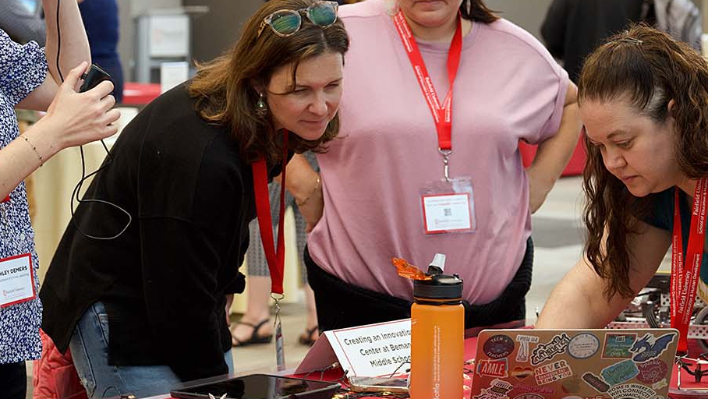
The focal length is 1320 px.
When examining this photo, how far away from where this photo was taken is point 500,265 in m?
2.47

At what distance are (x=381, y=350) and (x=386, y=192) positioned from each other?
398 mm

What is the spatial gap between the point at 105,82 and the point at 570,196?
23.2 ft

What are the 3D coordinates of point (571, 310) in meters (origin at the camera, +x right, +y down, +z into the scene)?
(0.35, 0.18, 2.11)

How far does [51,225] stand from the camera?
4558 mm

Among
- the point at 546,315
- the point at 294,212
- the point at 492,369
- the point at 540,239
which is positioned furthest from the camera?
the point at 540,239

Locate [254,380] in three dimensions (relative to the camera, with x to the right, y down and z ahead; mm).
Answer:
(-149, 271, 1989)

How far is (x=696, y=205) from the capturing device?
5.93ft

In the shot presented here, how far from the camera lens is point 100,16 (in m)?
5.91

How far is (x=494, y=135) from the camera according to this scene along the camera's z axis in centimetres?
245

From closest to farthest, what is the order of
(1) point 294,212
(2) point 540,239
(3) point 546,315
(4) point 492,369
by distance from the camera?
(4) point 492,369
(3) point 546,315
(1) point 294,212
(2) point 540,239

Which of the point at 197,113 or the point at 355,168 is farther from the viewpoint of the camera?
the point at 355,168

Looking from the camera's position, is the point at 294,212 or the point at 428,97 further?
the point at 294,212

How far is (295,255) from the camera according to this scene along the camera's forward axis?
16.9 feet

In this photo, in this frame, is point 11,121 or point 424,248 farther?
point 424,248

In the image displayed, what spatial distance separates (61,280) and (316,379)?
1.40 feet

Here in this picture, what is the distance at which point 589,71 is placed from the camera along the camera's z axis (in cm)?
181

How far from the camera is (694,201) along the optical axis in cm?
183

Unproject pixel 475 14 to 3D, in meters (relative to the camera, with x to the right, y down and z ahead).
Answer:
(0.24, -0.36, 2.59)

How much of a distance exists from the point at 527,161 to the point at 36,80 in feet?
3.84

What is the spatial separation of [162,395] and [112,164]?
1.15 feet

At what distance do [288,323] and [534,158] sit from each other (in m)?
2.54

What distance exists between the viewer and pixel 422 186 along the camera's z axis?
7.94 feet
